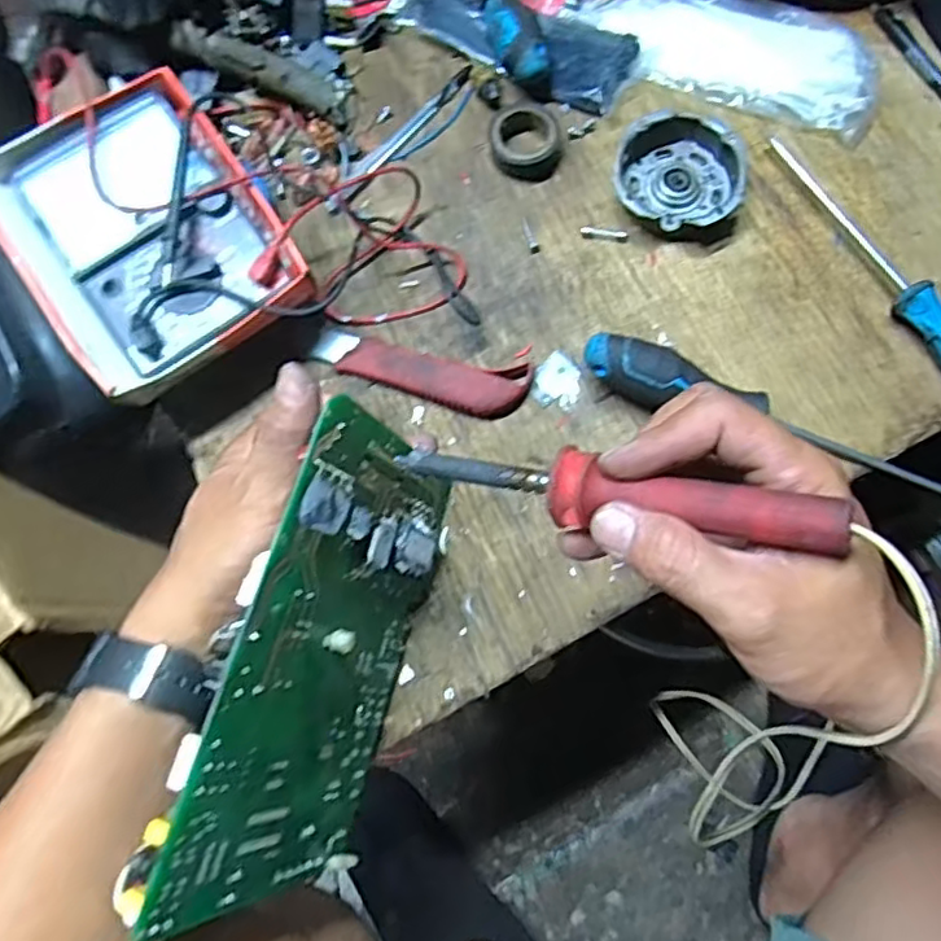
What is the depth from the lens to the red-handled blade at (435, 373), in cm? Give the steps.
Edge pixels: (311, 353), (526, 399)
Real size parallel to the image plane ≈ 13.8 cm
Apparent size = sqrt((526 - 311)^2 + (399 - 353)^2) = 220 px
Focal length ≈ 740 px
Depth = focal length * real size / apparent size = 740 * 13.8 / 220 = 46.4 cm
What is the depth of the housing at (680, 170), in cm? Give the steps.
Edge pixels: (613, 178), (747, 178)
Real size parallel to the image plane ≈ 8.9 cm
Apparent size = 747 - 613 = 134 px
Depth = focal length * real size / apparent size = 740 * 8.9 / 134 = 49.1 cm
